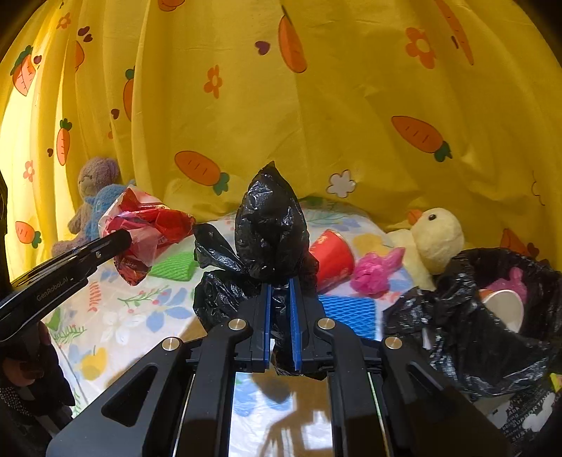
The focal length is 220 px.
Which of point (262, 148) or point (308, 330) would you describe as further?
point (262, 148)

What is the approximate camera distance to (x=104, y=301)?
31.8 centimetres

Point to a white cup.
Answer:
(506,309)

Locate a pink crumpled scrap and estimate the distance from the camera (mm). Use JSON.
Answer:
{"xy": [372, 272], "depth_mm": 269}

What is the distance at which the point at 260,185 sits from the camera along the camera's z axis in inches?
4.42

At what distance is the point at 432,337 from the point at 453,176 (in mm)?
411

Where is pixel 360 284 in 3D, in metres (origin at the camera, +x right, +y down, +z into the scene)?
(0.109, 0.073, 0.273)

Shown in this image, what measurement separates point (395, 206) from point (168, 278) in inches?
21.68

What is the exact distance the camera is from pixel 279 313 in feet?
0.374

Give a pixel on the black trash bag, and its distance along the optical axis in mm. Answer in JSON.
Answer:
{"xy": [270, 225], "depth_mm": 109}

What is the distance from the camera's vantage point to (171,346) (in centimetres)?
6.2

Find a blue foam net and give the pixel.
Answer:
(348,311)

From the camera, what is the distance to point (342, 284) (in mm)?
316

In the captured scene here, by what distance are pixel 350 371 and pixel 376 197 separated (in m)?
0.484

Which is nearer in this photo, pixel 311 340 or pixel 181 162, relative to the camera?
pixel 311 340

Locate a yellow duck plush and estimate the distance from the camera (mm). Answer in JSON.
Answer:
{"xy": [436, 239], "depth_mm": 346}

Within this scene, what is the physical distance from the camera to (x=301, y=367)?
0.210ft

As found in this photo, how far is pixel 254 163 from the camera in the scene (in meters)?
0.452

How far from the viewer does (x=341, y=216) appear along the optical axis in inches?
19.09

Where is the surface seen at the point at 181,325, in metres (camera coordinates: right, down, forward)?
(-0.144, 0.140, 0.275)

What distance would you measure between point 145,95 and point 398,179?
636 millimetres

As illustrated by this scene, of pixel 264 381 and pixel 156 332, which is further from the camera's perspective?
pixel 156 332

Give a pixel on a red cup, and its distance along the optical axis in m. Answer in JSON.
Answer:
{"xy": [332, 260], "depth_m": 0.298}
